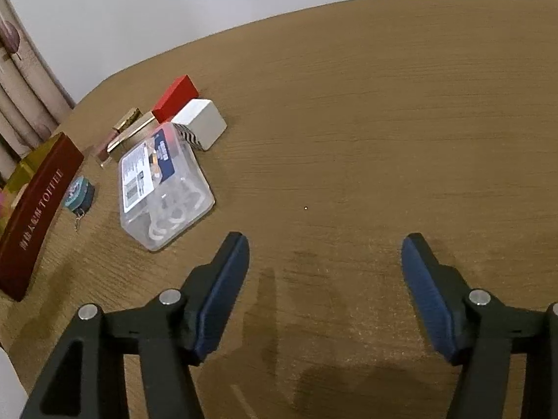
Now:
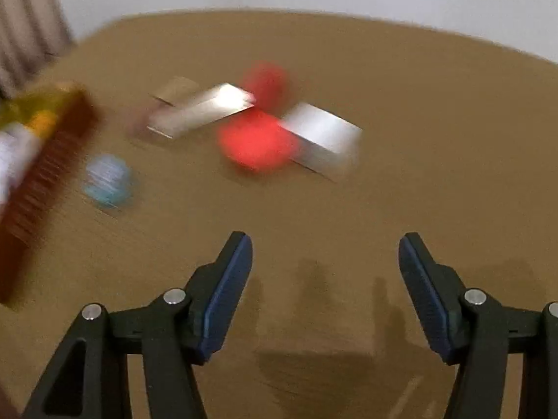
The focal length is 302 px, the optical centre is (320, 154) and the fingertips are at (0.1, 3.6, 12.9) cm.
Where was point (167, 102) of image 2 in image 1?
[120, 129]
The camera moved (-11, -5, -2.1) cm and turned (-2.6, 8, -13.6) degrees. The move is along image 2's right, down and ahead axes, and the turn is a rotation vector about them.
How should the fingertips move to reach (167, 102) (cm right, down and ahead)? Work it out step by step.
In image 1: (120, 129)
Lens distortion: too large to triangulate
Depth by eye ≈ 30.5 cm
Right of the camera ≈ -17.1 cm
Down from the camera ≈ -5.8 cm
Offset = (right, down, depth) − fingertips = (-17.1, -5.8, 30.5) − (0.1, 3.6, 12.9) = (-17.2, -9.4, 17.6) cm
Between the fingers? no
